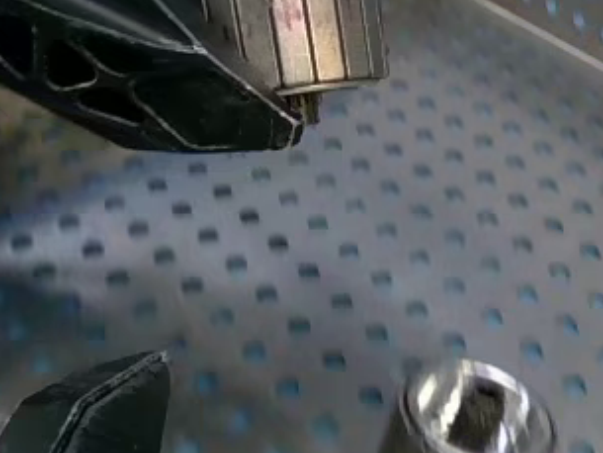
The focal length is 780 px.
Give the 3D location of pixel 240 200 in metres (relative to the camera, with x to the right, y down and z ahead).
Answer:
(-0.019, -0.007, 0.253)

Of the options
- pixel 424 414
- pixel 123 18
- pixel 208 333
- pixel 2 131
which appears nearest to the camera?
pixel 123 18

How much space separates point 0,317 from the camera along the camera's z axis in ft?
0.692

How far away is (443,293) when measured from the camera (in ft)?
0.735

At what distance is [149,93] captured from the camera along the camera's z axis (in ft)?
0.403

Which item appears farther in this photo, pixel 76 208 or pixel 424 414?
pixel 76 208

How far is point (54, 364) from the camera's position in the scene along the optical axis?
0.653ft

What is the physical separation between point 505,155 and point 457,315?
8.1cm

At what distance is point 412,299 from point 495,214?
0.049 metres

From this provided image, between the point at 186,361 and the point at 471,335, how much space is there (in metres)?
0.077

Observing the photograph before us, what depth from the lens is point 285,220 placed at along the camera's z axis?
246 mm

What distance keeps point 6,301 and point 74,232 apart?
0.032 metres

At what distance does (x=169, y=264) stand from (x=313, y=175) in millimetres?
61

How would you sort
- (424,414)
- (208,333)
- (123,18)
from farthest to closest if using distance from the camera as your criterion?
(208,333)
(424,414)
(123,18)

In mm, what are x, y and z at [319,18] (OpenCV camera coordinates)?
(3, -31, 123)

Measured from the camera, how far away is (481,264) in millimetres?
234

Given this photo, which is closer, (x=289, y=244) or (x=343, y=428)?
(x=343, y=428)

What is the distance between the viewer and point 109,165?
0.860ft

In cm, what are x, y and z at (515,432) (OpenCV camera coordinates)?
(4.5, 4.3, 15.8)

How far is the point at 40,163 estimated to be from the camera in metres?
0.261

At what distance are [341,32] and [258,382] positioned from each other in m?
0.103

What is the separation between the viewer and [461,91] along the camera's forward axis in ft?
0.998

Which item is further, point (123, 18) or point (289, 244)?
point (289, 244)
